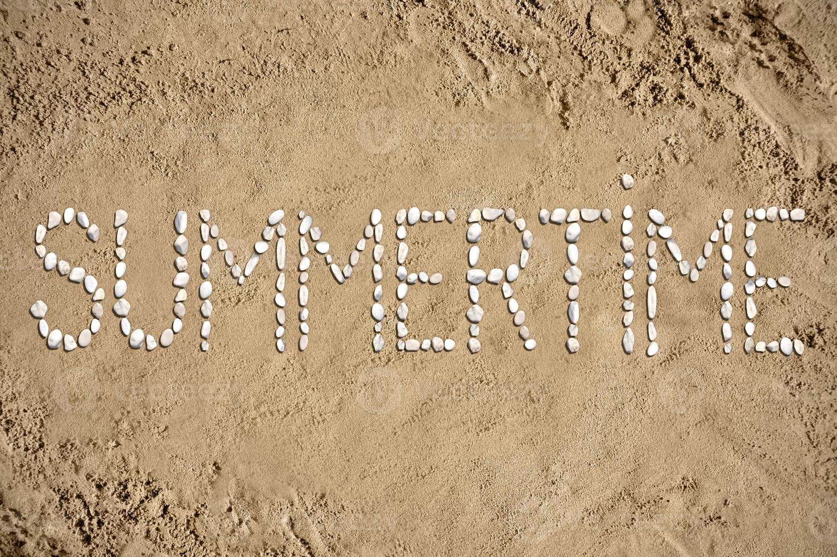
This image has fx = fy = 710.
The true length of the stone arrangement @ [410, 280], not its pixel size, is 1.5 m.
